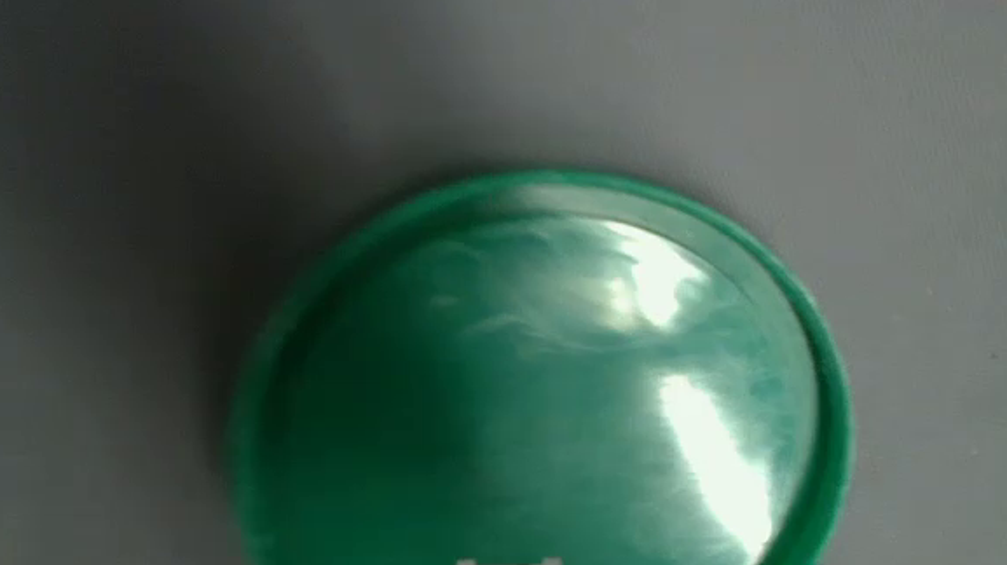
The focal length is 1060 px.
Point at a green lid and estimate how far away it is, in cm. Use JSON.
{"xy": [540, 365], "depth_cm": 14.1}
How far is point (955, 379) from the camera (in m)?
0.141
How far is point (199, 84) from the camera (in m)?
0.130
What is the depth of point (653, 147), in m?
0.131
